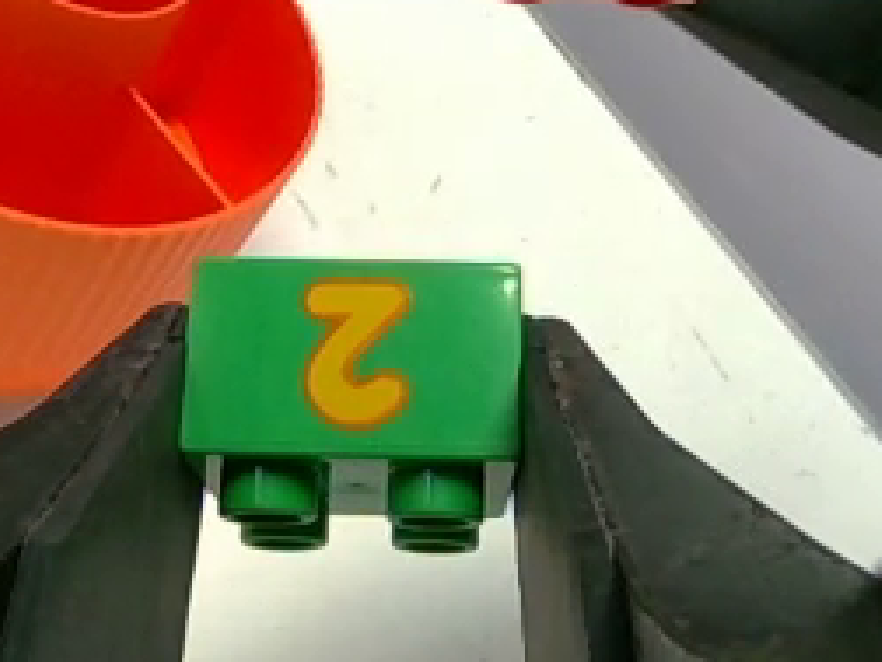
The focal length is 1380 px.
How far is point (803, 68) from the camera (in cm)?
20.8
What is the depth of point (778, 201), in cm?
62.6
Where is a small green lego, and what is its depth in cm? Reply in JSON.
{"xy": [355, 383], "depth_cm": 12.6}
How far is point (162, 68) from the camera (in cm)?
40.9
